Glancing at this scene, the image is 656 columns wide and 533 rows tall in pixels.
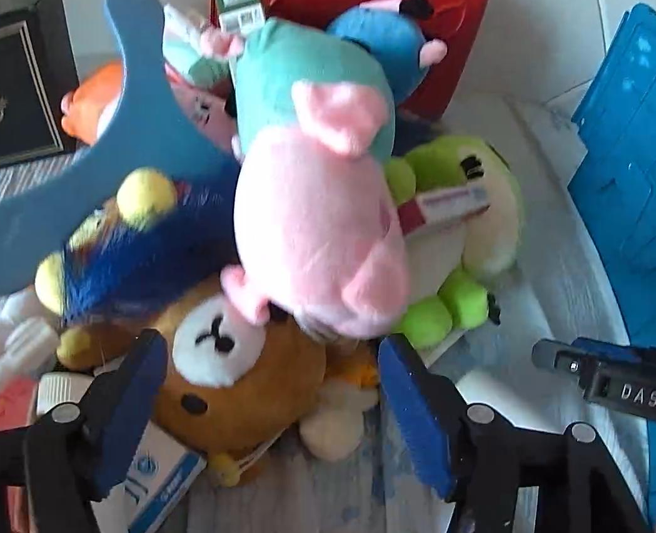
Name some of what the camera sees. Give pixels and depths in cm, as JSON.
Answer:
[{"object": "brown bear plush", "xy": [237, 378], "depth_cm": 17.9}]

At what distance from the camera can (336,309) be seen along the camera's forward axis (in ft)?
0.491

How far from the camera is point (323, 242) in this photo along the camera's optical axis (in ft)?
0.468

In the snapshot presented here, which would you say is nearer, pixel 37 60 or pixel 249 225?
pixel 249 225

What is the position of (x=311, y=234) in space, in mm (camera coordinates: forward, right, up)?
(141, -6, 12)

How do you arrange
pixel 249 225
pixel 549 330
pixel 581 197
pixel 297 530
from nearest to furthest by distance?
1. pixel 249 225
2. pixel 297 530
3. pixel 549 330
4. pixel 581 197

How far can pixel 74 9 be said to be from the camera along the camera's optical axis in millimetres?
362

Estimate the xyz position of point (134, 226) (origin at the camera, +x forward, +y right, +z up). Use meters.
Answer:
(0.158, -0.087, 0.017)

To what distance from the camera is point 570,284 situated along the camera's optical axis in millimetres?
386

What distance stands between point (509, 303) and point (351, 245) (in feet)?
0.881

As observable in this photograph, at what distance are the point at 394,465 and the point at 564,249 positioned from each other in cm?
33.2

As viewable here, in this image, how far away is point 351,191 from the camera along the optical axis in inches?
5.81

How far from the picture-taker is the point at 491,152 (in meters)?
0.284

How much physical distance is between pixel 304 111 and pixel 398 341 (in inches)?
3.82

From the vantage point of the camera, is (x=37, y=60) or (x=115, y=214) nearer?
(x=115, y=214)

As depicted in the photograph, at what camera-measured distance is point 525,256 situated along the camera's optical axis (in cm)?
38.7

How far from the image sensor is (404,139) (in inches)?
11.80

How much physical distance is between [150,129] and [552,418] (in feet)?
1.302
